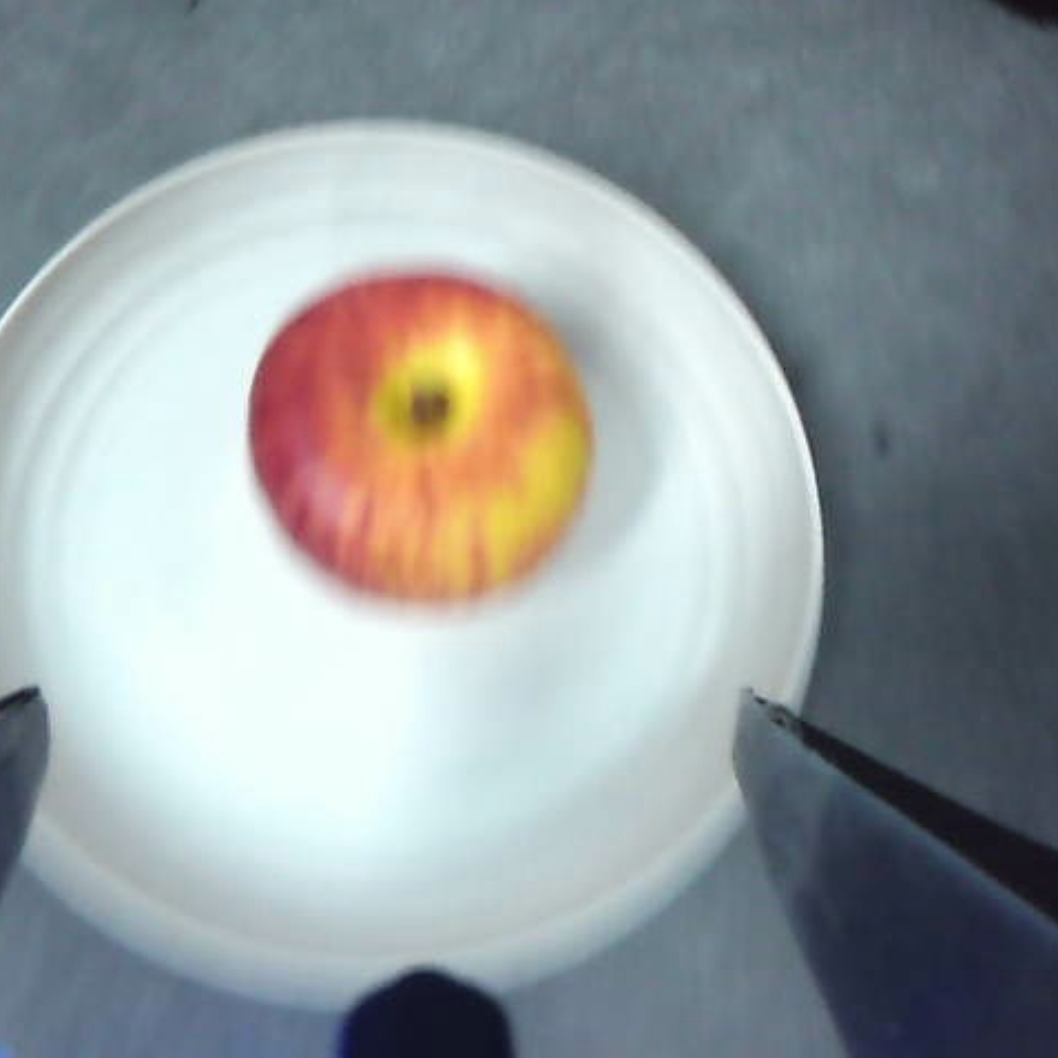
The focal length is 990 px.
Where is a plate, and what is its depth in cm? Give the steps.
Pixel: (315, 791)
Endpoints: (321, 125), (411, 963)
Size in pixels = √((411 - 321)² + (963 - 125)²) = 843 px
Actual size ≈ 19.6 cm
Distance = focal length × actual size / size in pixels = 990 × 19.6 / 843 = 23.0 cm
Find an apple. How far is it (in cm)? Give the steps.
Pixel: (423, 432)
Endpoints: (251, 436), (589, 436)
Size in pixels = 589 - 251 = 338 px
Actual size ≈ 6.5 cm
Distance = focal length × actual size / size in pixels = 990 × 6.5 / 338 = 19.0 cm
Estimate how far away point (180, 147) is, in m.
0.266
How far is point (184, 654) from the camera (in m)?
0.243
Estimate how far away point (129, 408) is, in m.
0.253
